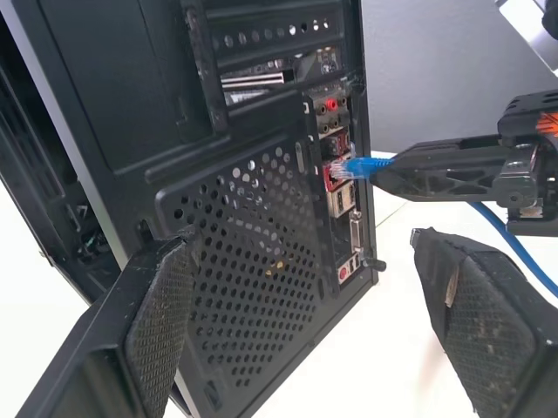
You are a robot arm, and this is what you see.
Which of the spot at pixel (314,362) and the spot at pixel (309,151) is the camera farther from?
Answer:
spot at pixel (314,362)
From where the camera stands, is the spot at pixel (288,397) or the spot at pixel (291,30) closer?
Answer:
spot at pixel (291,30)
the depth at the red-framed port @ (330,180) in centimetres? Number only.
Answer:
24.1
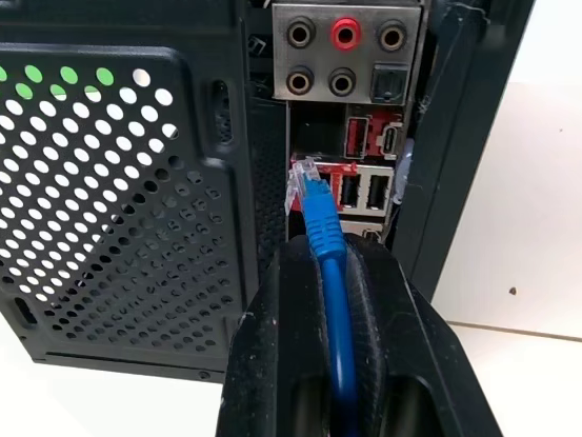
Which of the spot at pixel (261,260) and the spot at pixel (419,5) is the camera farther from?
Answer:
spot at pixel (261,260)
From where the camera stands, is the spot at pixel (11,231) or the spot at pixel (374,254) closer?
Answer:
spot at pixel (374,254)
the depth at the spot at pixel (243,87) in centimetres? Number only.
Answer:
11.1
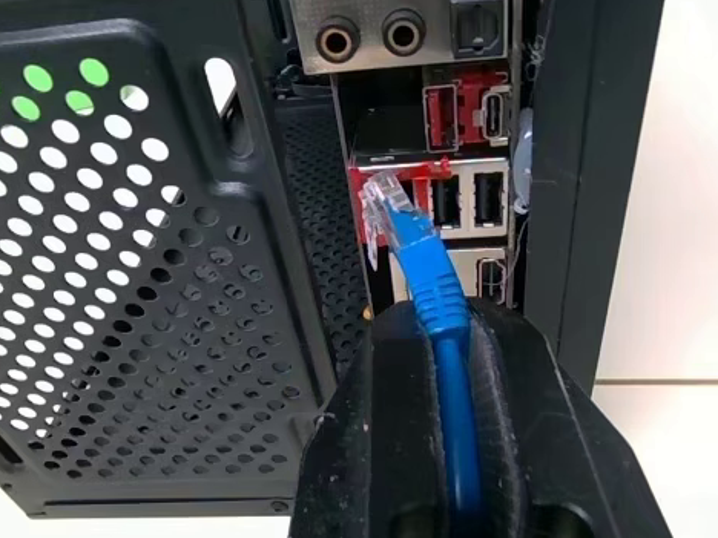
Which of the port @ (447,201) and the spot at pixel (444,417) is the camera farther from?
Answer:
port @ (447,201)
From where the camera stands, is the spot at pixel (510,265) or the spot at pixel (191,137) closer?
Answer:
spot at pixel (191,137)
the depth at the spot at pixel (342,65) in centimetres? Number only.
Answer:
10.6
